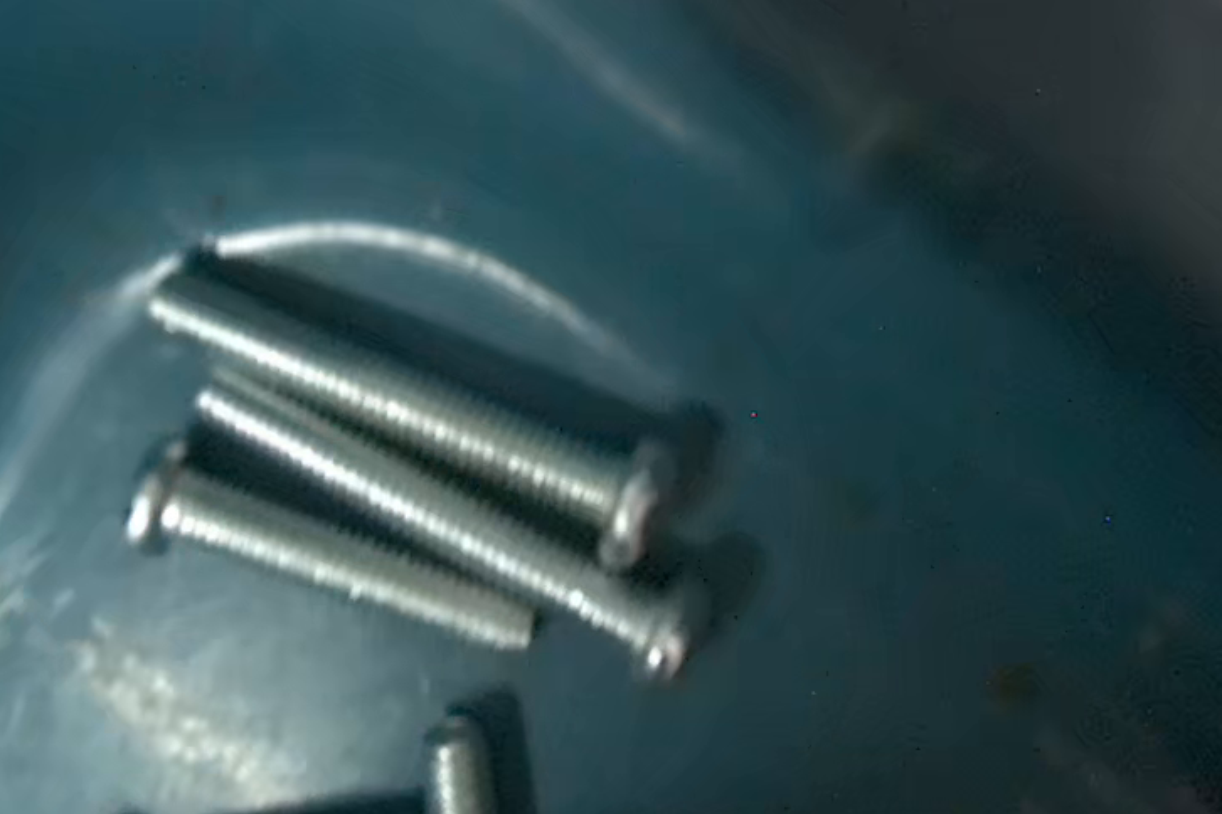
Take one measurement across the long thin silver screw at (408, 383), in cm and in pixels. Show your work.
Real size ≈ 3.7 cm
Edges: (226, 286), (656, 516)
Size in the image = √((656 − 226)² + (516 − 286)²) = 488 px
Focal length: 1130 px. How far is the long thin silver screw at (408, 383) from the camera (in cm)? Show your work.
Depth = focal length × real size / size in the image = 1130 × 3.7 / 488 = 8.6 cm
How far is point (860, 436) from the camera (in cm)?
8.3
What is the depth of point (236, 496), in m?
0.091
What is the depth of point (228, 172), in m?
0.087
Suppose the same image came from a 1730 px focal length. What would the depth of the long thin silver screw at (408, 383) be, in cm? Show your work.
Depth = focal length × real size / size in the image = 1730 × 3.7 / 488 = 13.1 cm
